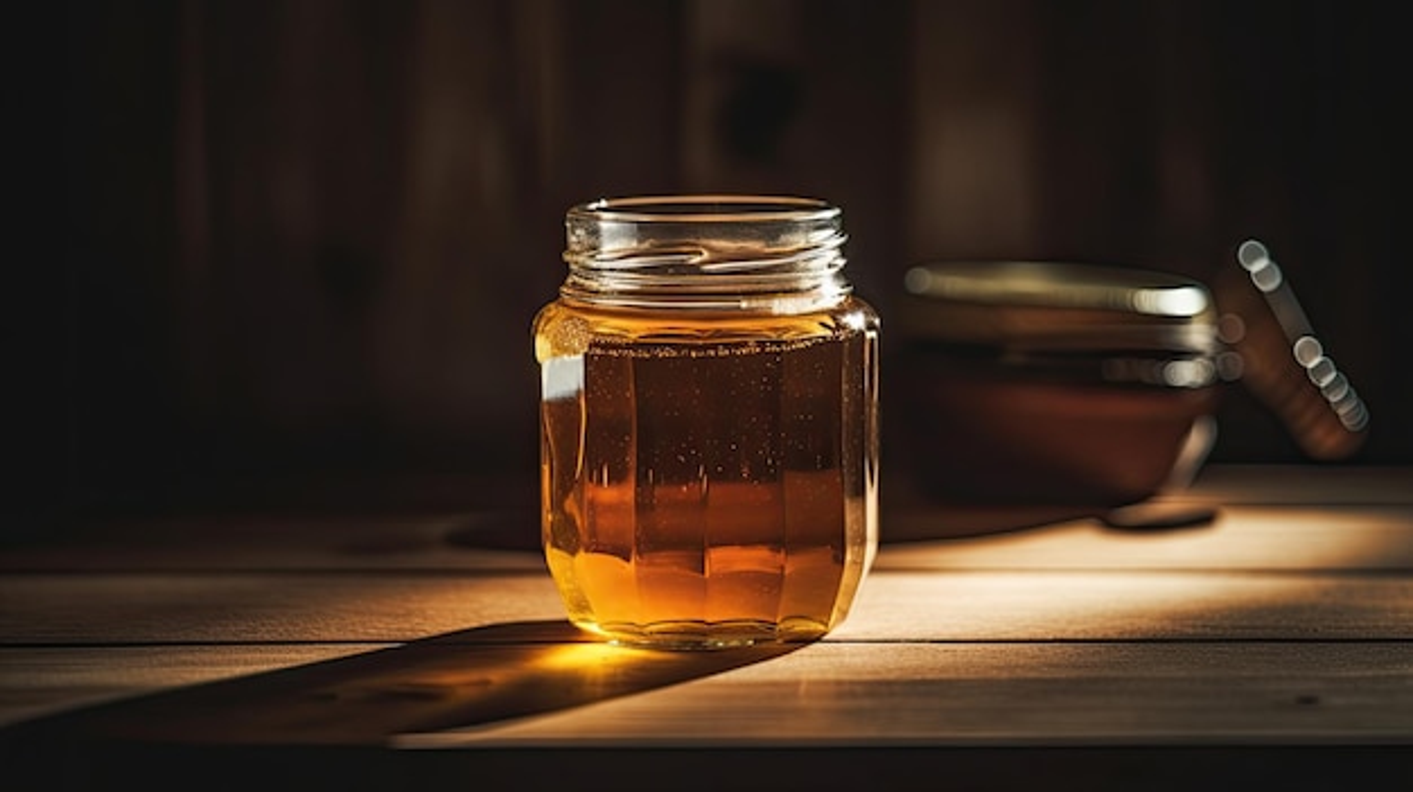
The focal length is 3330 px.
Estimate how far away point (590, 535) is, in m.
0.752
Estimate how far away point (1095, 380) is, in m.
0.907
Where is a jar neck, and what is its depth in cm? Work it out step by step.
Pixel: (705, 253)
Edge pixels: (565, 251), (843, 256)
Apparent size = √((843 − 565)² + (256 − 251)²) = 278 px
Real size ≈ 6.3 cm
Depth = focal length × real size / apparent size = 3330 × 6.3 / 278 = 75.5 cm
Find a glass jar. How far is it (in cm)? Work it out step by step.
Pixel: (709, 423)
Edge pixels: (705, 197), (714, 644)
Apparent size = √((714 − 705)² + (644 − 197)²) = 447 px
Real size ≈ 10.1 cm
Depth = focal length × real size / apparent size = 3330 × 10.1 / 447 = 75.2 cm
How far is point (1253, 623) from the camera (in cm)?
79.2
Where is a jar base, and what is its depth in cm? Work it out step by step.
Pixel: (707, 632)
Edge pixels: (578, 626), (827, 630)
Apparent size = √((827 − 578)² + (630 − 626)²) = 249 px
Real size ≈ 5.7 cm
Depth = focal length × real size / apparent size = 3330 × 5.7 / 249 = 76.2 cm
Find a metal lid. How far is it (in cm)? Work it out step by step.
Pixel: (1057, 308)
Edge pixels: (901, 301), (1215, 317)
Apparent size = √((1215 − 901)² + (317 − 301)²) = 314 px
Real size ≈ 8.7 cm
Depth = focal length × real size / apparent size = 3330 × 8.7 / 314 = 92.3 cm
